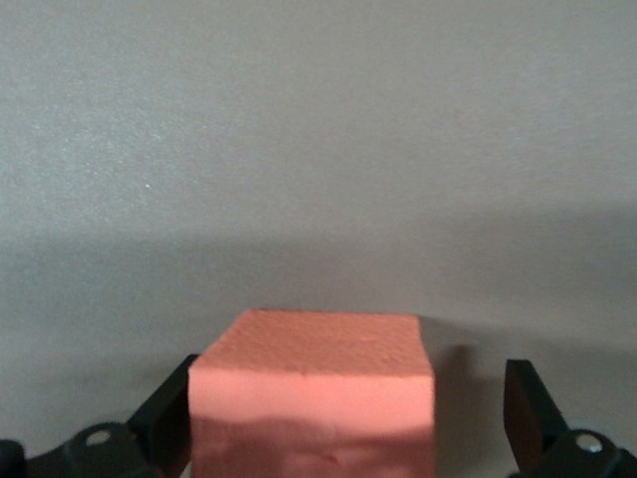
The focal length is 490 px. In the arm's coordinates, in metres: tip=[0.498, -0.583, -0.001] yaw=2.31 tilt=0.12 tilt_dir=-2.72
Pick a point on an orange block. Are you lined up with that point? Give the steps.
Orange block: at (313, 401)
Spot straight below the gripper: (360, 387)
Gap right in the picture ~ -0.009 m
Gap up in the picture ~ 0.015 m (measured in the arm's xy plane; from this camera angle, the point appears below the landing spot)
Picture right, in the arm's axes = (cos(yaw), sin(yaw)) = (cos(2.31), sin(2.31)) = (-0.674, 0.739)
Picture up, in the arm's axes = (-sin(yaw), cos(yaw)) = (-0.739, -0.674)
Move = gap right * picture right + gap up * picture up = -0.009 * (-0.674, 0.739) + 0.015 * (-0.739, -0.674) = (-0.005, -0.017) m
Goal = tip + move = (0.498, -0.583) + (-0.005, -0.017) = (0.493, -0.600) m
Length of the move = sqrt((-0.005)**2 + (-0.017)**2) = 0.018 m
Lined up (within 0.02 m)? 0.018 < 0.02, so yes
